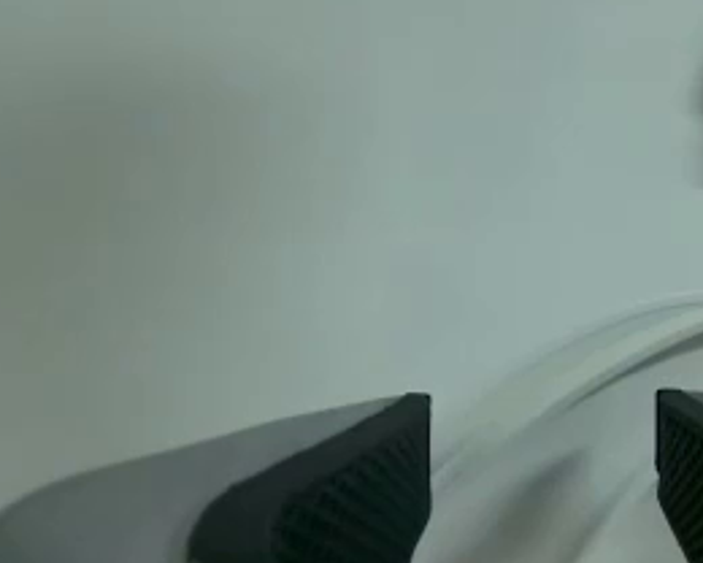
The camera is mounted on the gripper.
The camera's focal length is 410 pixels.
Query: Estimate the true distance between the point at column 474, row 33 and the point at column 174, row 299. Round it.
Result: 36cm
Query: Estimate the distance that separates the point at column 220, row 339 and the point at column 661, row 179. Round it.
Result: 52cm
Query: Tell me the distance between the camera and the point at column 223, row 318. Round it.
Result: 41cm
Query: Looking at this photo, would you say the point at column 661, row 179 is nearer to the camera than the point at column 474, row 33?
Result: no
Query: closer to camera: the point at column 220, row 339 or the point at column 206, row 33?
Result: the point at column 206, row 33
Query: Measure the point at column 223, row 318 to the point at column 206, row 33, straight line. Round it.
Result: 24cm
